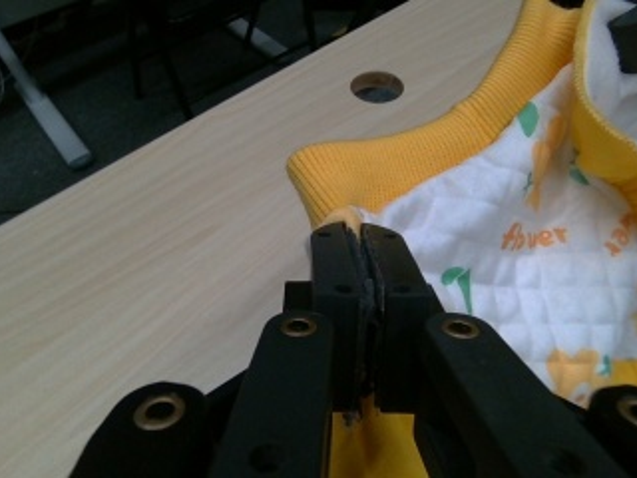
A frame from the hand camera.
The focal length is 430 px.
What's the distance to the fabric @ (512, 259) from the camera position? roughly 12.2 centimetres
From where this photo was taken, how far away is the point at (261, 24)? roughly 163.5 centimetres
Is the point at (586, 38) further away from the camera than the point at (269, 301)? no
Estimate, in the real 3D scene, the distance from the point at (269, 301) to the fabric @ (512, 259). roughly 18.3 centimetres
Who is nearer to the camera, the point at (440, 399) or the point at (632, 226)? the point at (440, 399)
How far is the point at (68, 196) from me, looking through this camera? roughly 33.7 centimetres
